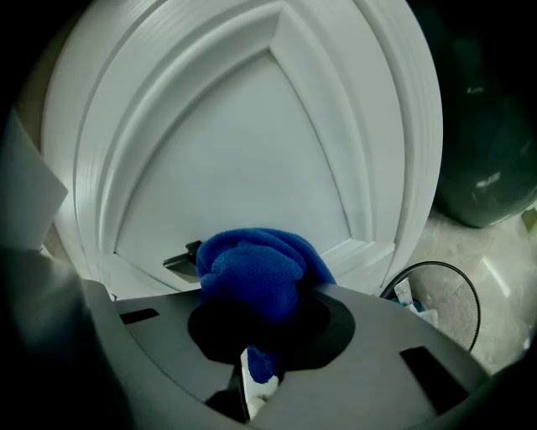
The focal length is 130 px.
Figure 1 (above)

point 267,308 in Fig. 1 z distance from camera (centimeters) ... 6
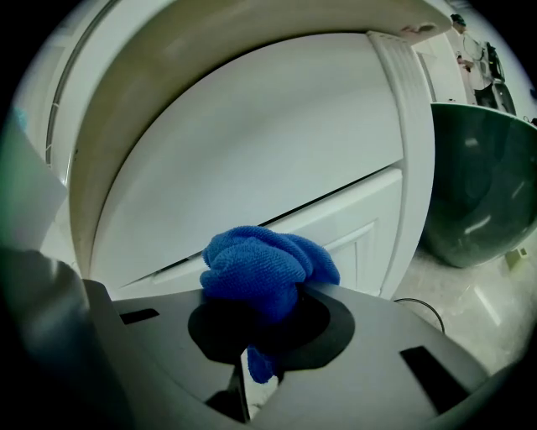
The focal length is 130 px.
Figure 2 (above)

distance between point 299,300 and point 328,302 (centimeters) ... 2
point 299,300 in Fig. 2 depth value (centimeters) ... 7
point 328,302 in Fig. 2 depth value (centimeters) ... 6
